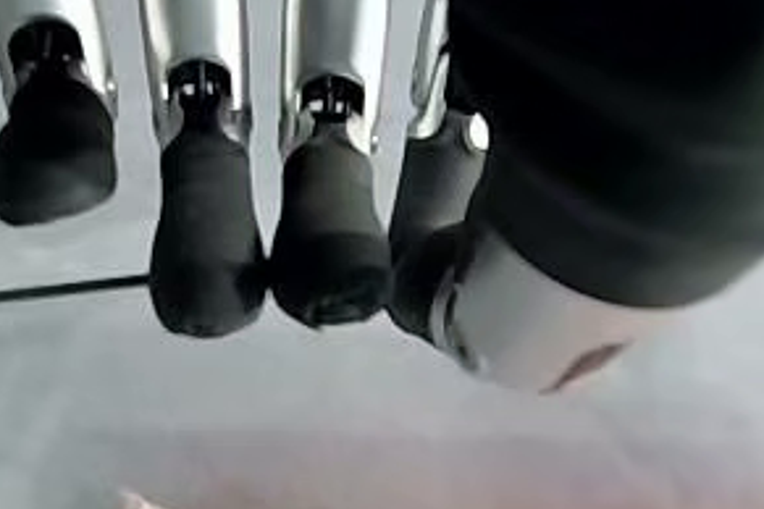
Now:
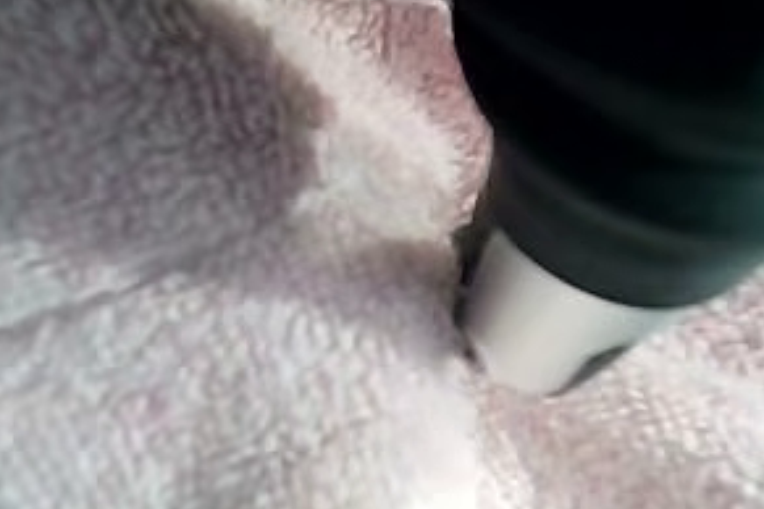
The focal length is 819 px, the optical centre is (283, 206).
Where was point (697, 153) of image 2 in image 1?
on the gripper
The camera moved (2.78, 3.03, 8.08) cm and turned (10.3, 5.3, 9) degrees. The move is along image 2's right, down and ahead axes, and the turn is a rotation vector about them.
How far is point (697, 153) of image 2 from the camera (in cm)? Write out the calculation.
Same point in image 1: it moves with the camera, so can't triangulate
Estimated depth ≈ 6.3 cm
